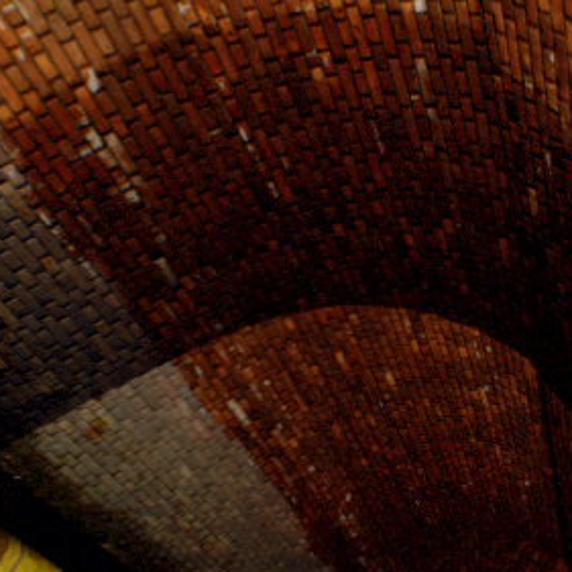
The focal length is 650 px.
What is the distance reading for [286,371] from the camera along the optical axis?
6.33m

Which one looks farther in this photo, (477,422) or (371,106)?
(477,422)

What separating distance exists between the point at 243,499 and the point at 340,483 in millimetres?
1151

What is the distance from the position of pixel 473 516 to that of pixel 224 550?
123 inches

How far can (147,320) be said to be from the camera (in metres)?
5.67

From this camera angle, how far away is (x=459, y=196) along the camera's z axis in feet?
15.3

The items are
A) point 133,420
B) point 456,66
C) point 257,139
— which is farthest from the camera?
point 133,420

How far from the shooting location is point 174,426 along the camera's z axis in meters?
6.22

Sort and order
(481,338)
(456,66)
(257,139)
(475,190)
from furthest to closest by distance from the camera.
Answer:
(481,338), (257,139), (475,190), (456,66)

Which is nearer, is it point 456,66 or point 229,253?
point 456,66

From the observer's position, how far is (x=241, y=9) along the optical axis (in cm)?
452

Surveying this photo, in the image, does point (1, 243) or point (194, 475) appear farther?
point (194, 475)

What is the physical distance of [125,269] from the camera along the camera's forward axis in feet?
17.8

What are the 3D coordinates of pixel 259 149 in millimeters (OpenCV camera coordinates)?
(-137, -932, 5091)

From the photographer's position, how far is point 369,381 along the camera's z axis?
255 inches

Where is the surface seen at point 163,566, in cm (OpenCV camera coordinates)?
(-129, 302, 696)

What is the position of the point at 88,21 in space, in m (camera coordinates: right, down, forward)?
(-1.10, -1.52, 4.62)

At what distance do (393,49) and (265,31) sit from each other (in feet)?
2.75

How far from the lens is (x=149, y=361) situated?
5839mm

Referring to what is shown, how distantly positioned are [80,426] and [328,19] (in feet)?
12.4

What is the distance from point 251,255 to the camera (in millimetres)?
5612

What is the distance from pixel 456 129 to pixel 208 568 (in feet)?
18.0

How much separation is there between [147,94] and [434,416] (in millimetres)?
3940
